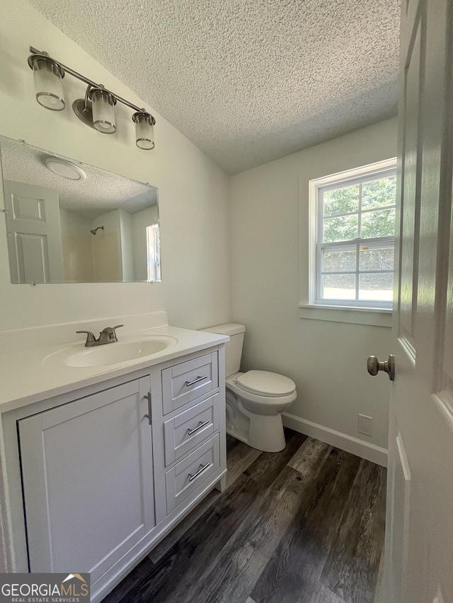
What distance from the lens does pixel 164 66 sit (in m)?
1.24

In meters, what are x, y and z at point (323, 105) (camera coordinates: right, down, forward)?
(0.55, -1.11, 1.35)

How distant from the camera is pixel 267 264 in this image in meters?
1.96

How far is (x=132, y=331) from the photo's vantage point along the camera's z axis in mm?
1471

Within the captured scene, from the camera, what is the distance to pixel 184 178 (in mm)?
1758

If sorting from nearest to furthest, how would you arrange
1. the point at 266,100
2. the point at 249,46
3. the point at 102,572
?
the point at 102,572
the point at 249,46
the point at 266,100

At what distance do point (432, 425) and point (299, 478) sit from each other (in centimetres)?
146

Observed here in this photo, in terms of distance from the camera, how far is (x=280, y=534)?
1.14 m

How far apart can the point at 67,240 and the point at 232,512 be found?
5.42 ft

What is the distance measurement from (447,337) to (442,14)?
409 millimetres

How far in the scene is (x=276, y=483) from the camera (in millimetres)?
1419

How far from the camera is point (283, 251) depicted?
1855mm

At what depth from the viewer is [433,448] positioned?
0.32m

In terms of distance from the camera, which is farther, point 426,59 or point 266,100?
point 266,100

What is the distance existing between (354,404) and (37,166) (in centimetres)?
226

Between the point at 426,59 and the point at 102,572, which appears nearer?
the point at 426,59

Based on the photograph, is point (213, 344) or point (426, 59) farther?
point (213, 344)

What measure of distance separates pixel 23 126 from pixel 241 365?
2.05m

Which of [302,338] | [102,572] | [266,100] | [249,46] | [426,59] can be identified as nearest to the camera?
[426,59]

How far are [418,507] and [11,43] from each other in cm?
201

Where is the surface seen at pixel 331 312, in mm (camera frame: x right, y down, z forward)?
(727, 78, 1651)

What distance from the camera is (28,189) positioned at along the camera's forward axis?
43.6 inches

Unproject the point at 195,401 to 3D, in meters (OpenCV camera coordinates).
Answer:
(-0.16, 0.50, 1.19)
